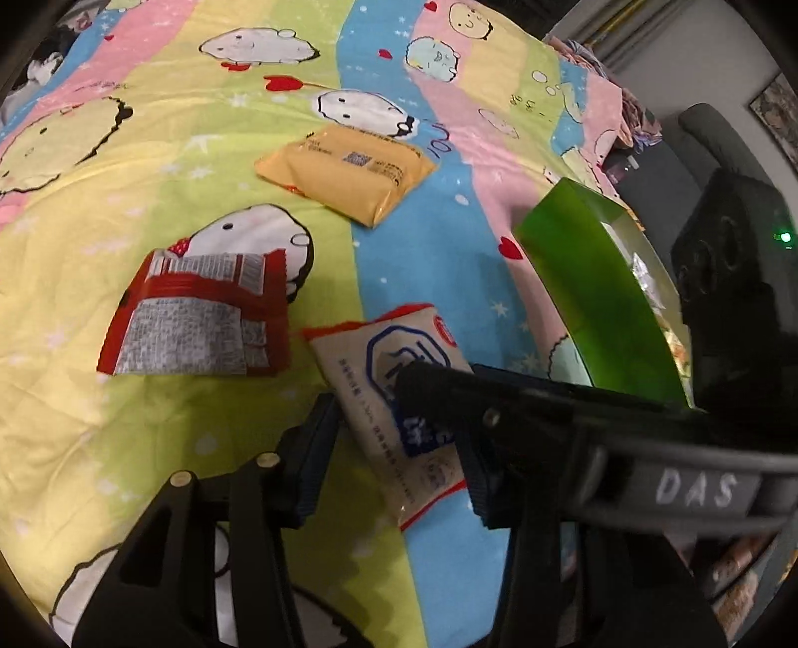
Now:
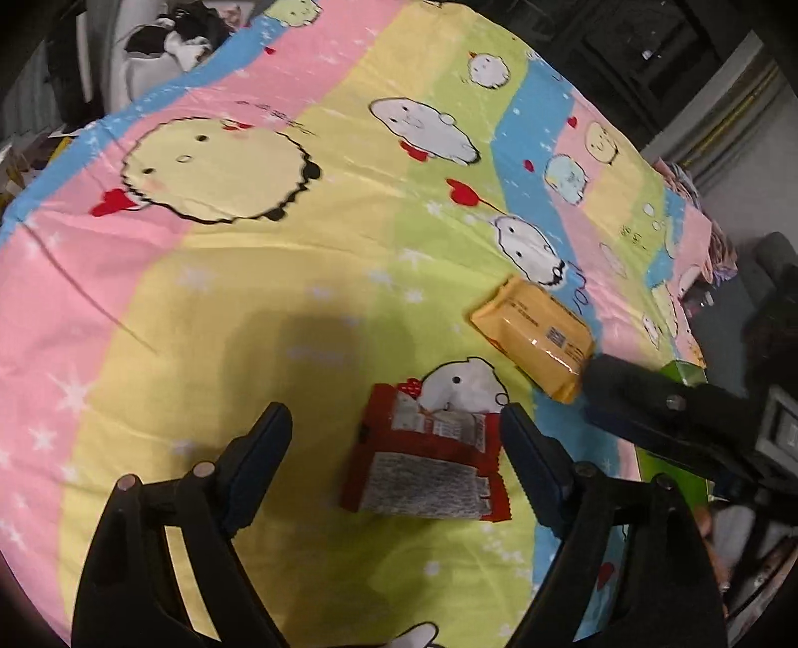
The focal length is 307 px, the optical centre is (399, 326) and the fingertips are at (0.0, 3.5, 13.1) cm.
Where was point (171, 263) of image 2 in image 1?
[14, 226]
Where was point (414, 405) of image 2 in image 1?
[168, 257]
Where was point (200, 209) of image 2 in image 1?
[35, 180]
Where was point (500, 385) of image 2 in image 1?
[300, 226]
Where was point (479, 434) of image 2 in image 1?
[249, 272]
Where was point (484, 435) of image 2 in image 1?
[263, 275]
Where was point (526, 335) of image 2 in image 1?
[319, 166]
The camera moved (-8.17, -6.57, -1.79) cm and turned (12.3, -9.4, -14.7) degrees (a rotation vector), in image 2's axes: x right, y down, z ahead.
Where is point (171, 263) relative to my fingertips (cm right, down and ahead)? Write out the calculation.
Match in image 1: (14, 226)
Lens distortion: too large to triangulate
Estimated depth: about 12.0 cm
Right of the camera: about -11.4 cm
Down from the camera: about -3.2 cm
From the fingertips = (right, down, depth) - fingertips = (-11.4, -3.2, 12.0) - (0.0, 3.5, 13.1) = (-11.4, -6.7, -1.1) cm
Is that point where the fingertips would close? no
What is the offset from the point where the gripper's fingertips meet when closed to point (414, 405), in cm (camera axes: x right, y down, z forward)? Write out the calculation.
Match in image 1: (168, 257)
Lens distortion: too large to triangulate
Estimated depth: about 14.3 cm
Right of the camera = (x - centre x) * depth / focal length = (414 - 399) * 14.3 / 307 = 0.7 cm
Down from the camera = (y - centre y) * depth / focal length = (405 - 326) * 14.3 / 307 = 3.7 cm
From the fingertips = (right, down, depth) - fingertips = (0.7, 3.7, 14.3) - (0.0, 3.5, 13.1) = (0.7, 0.2, 1.2) cm
Is that point where the fingertips would close? maybe
